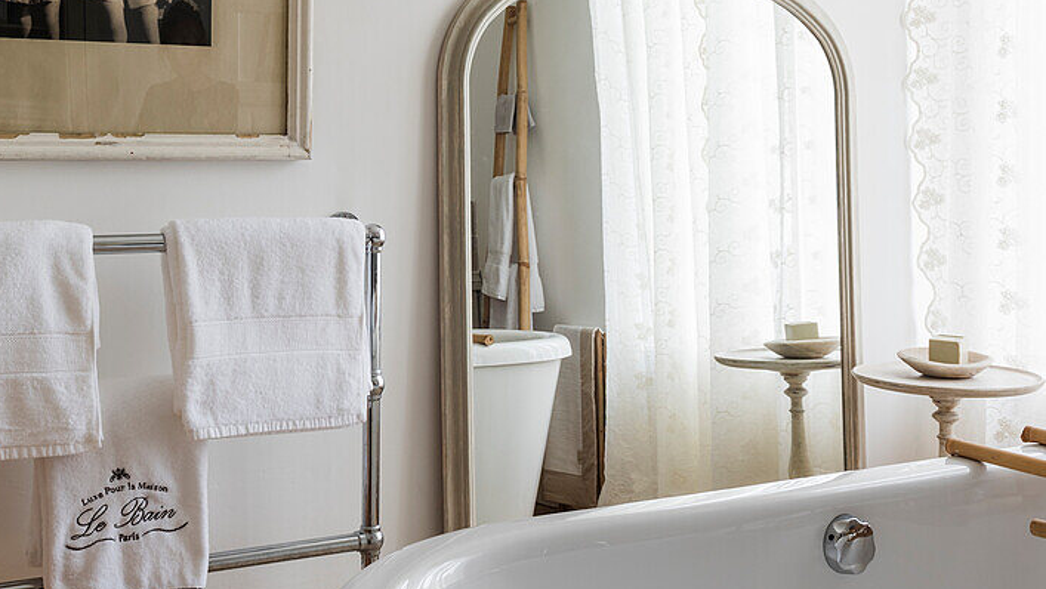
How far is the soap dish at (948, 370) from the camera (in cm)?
259.4
